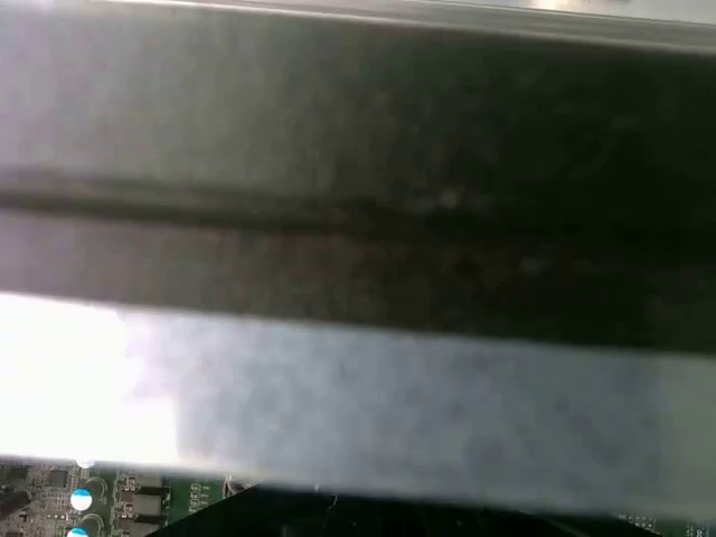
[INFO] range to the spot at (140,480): 0.161 m
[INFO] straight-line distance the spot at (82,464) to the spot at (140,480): 0.022 m
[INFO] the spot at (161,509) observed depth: 0.161 m
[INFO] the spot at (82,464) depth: 0.161 m
